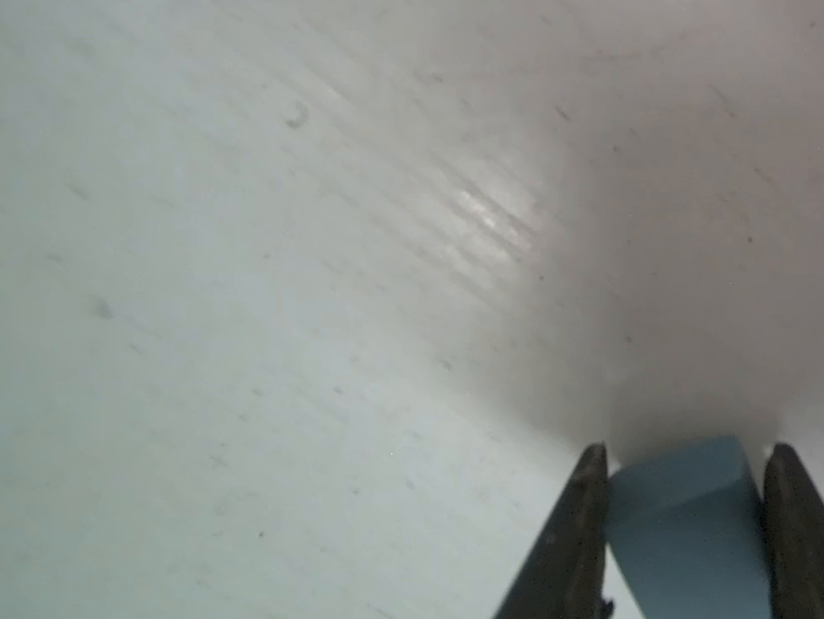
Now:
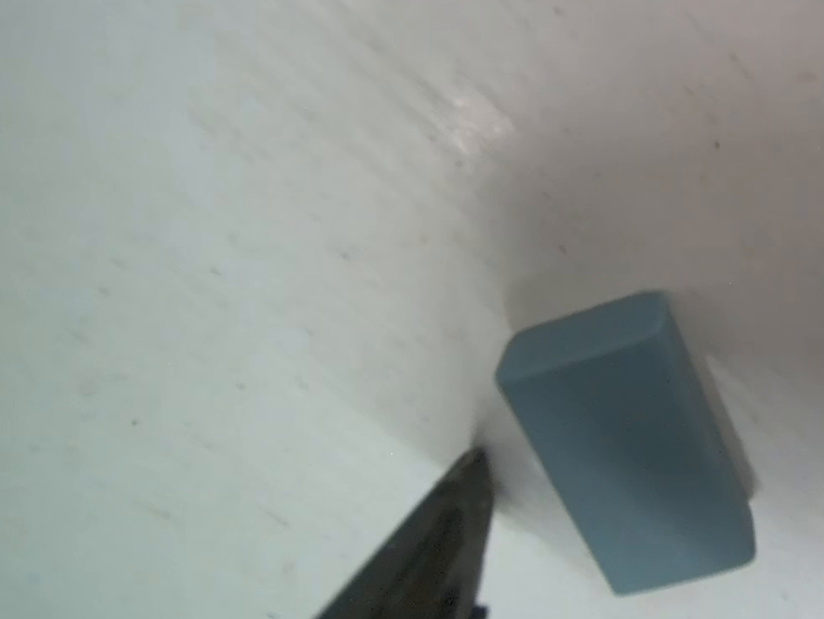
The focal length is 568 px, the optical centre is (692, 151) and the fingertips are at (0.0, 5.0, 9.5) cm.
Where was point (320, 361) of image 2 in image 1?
[426, 461]
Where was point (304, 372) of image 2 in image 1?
[411, 473]
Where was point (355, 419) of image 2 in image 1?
[455, 511]
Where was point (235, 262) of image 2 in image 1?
[355, 380]
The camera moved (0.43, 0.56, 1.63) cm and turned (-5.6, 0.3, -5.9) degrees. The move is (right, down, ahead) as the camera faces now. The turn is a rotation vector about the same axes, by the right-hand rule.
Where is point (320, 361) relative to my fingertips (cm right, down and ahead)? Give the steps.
Match in image 1: (426, 461)
Lens distortion: small
Without the rotation = (426, 461) rotated by (5.6, -0.3, 5.9) degrees = (408, 366)
Disparity in x = 408 - 320 = 88 px
Pixels from centre = 408 - 692 = -284 px
Depth = (focal length * move right - pixels from centre * move ahead) / disparity = (568 * 0.43 - (-284) * 1.63) / 88 = (244.24 - (-462.92)) / 88 = 707.16 / 88 = 8.0 cm
Right of the camera ≈ -5.3 cm
Down from the camera ≈ 2.8 cm
From the fingertips = (right, down, depth) - fingertips = (-5.3, 2.8, 8.0) - (0.0, 5.0, 9.5) = (-5.3, -2.2, -1.5) cm
Between the fingers? no
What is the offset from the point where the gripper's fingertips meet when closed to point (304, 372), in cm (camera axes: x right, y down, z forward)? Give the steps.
Match in image 1: (411, 473)
Lens distortion: small
Without the rotation = (411, 473) rotated by (5.6, -0.3, 5.9) degrees = (393, 375)
Disparity in x = 393 - 304 = 89 px
Pixels from centre = 393 - 692 = -299 px
Depth = (focal length * move right - pixels from centre * move ahead) / disparity = (568 * 0.43 - (-299) * 1.63) / 89 = (244.24 - (-487.37)) / 89 = 731.61 / 89 = 8.2 cm
Right of the camera ≈ -5.6 cm
Down from the camera ≈ 3.0 cm
From the fingertips = (right, down, depth) - fingertips = (-5.6, 3.0, 8.2) - (0.0, 5.0, 9.5) = (-5.6, -2.0, -1.3) cm
Between the fingers? no
